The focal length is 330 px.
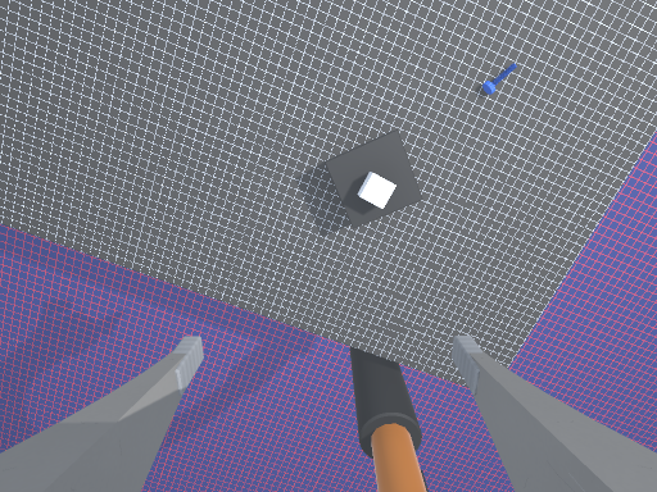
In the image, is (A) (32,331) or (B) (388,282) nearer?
(B) (388,282)

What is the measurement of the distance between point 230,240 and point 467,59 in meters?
0.341

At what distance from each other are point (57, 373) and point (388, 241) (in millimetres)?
1384

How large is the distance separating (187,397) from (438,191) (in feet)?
3.988

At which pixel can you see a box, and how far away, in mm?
[379,162], 339 mm

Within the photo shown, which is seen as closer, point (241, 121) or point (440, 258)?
point (241, 121)

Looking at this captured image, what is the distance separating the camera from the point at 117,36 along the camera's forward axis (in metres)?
0.357

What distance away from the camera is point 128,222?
0.412 meters

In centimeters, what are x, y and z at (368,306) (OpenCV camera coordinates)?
(5.3, 8.1, 44.2)

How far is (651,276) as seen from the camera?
1.089 meters

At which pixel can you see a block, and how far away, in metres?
(376, 190), 0.321 metres

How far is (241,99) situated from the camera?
37.4 centimetres

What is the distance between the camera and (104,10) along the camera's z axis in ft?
1.152

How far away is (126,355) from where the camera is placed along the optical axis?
1.175 m

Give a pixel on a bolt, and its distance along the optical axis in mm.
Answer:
[490, 86], 357 mm

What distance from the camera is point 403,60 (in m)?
0.363

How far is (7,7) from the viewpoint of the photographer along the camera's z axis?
1.150 feet

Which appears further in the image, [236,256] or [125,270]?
[125,270]

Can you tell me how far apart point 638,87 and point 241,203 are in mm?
466

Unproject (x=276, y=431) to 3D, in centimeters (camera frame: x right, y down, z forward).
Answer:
(-19.6, 70.0, 126.1)
